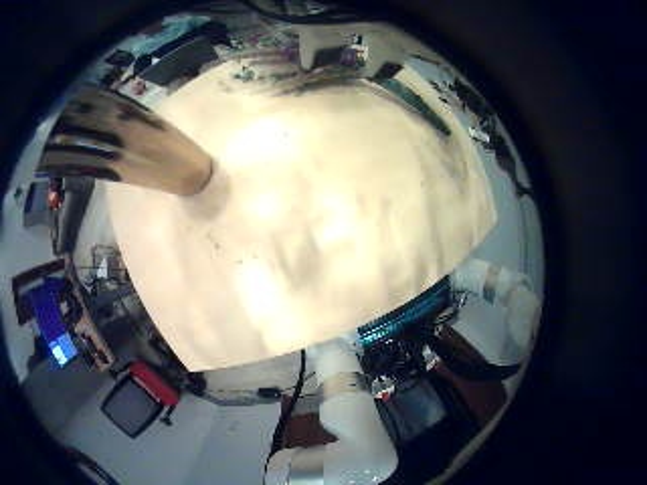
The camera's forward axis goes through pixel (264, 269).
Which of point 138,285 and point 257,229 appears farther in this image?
point 138,285

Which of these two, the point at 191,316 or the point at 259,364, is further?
the point at 259,364

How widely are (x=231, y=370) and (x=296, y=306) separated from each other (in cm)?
135.4

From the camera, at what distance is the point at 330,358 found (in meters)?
0.271

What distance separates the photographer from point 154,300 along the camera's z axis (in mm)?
340

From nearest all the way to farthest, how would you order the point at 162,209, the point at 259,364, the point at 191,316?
the point at 162,209, the point at 191,316, the point at 259,364

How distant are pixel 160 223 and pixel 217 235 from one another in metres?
0.150

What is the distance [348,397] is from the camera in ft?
0.564

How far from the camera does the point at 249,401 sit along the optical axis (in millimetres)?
1336

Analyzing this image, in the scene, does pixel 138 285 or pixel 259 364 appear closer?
pixel 138 285

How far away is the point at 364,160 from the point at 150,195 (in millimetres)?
460

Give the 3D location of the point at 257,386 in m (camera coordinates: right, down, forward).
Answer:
(-0.088, 1.167, 1.251)

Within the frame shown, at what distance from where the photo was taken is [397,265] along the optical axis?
23.8 centimetres

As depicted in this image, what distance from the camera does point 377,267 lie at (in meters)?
0.247

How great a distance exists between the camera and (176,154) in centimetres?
15.1

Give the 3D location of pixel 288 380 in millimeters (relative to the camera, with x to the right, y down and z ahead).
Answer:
(195, 1028, 1180)

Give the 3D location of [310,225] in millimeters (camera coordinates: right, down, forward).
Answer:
(75, -76, 250)

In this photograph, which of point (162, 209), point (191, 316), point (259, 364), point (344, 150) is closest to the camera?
point (344, 150)

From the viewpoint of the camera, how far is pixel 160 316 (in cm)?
35.0

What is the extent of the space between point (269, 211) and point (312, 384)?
5.249 ft

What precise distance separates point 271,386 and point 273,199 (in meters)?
1.599

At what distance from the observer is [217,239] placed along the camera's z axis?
279mm

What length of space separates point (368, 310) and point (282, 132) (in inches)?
15.18
